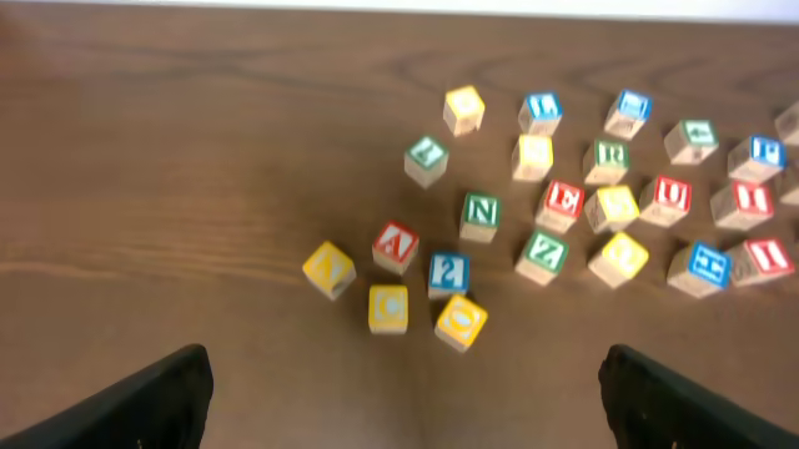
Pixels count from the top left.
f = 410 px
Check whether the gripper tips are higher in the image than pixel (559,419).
yes
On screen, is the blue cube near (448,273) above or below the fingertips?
above
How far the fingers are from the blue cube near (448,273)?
roughly 22.9 centimeters
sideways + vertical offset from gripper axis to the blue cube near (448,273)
right: 3.7 centimeters; down: 10.4 centimeters
